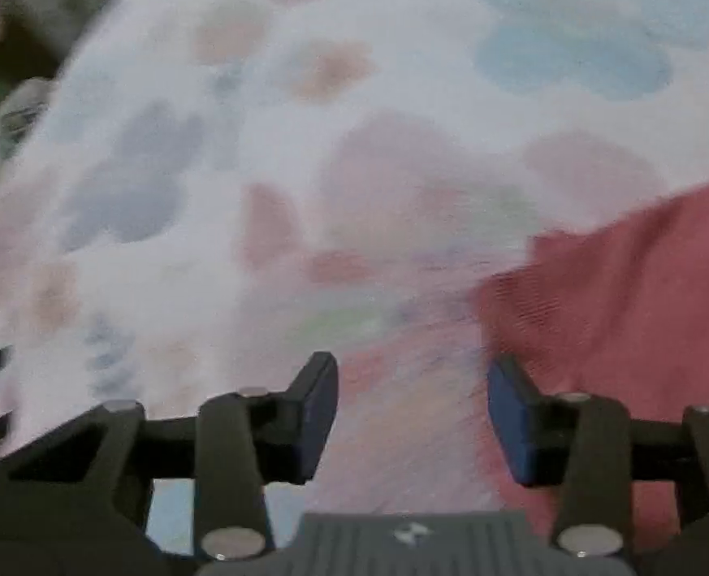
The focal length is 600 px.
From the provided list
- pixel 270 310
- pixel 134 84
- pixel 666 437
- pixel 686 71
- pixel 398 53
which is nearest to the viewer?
pixel 666 437

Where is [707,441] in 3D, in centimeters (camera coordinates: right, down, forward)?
(4.9, 2.3, 7.4)

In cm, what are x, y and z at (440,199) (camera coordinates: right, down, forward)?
(4.1, -4.3, 29.1)

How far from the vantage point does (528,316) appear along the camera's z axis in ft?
0.743

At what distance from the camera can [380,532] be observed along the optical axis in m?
0.063

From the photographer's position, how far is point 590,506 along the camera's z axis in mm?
64

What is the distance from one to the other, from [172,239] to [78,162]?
0.834 feet

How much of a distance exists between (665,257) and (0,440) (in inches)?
19.21

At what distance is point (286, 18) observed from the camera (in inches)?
18.94

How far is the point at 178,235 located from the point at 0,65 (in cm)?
161.8

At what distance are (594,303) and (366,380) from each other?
0.104m

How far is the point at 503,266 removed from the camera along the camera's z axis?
257 mm

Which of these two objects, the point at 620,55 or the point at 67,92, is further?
the point at 67,92

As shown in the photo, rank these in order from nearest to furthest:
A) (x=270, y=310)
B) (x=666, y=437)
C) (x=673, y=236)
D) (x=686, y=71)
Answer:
(x=666, y=437)
(x=673, y=236)
(x=686, y=71)
(x=270, y=310)

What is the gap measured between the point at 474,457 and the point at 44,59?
74.61 inches

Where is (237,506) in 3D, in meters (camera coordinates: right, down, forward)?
(-0.014, 0.026, 0.068)

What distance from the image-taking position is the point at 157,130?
0.512m

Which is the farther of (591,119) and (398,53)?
(398,53)

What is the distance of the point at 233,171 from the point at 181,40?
0.257m

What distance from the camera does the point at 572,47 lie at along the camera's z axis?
301 mm

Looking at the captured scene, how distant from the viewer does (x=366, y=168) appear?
33.0 cm

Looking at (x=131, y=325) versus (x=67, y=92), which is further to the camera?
(x=67, y=92)

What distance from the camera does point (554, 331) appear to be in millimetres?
219
